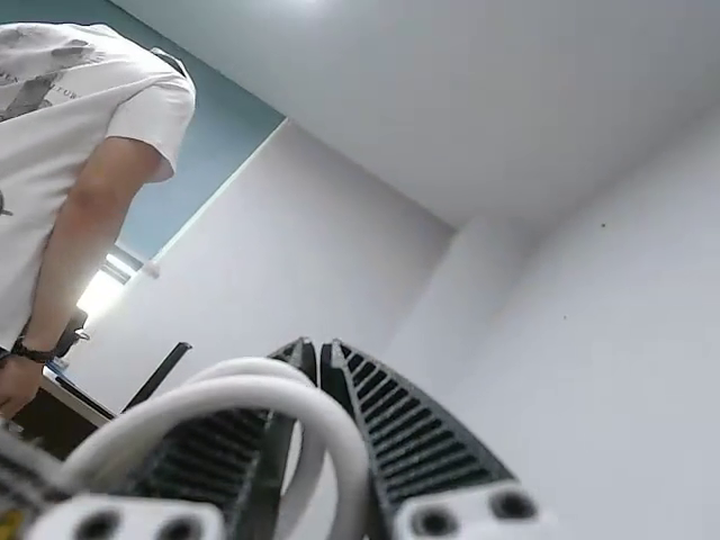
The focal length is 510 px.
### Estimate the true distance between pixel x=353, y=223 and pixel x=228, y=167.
Around 64.9 cm

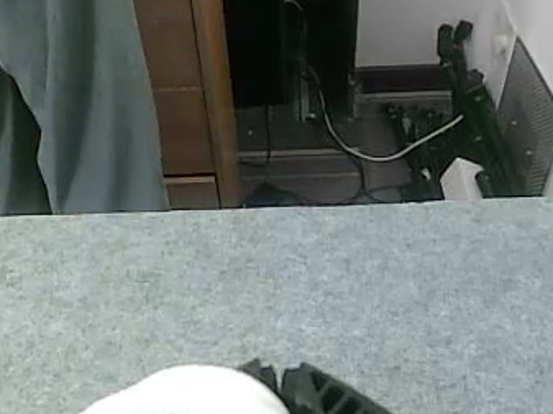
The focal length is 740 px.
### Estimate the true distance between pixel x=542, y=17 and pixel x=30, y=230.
Around 93.4 cm

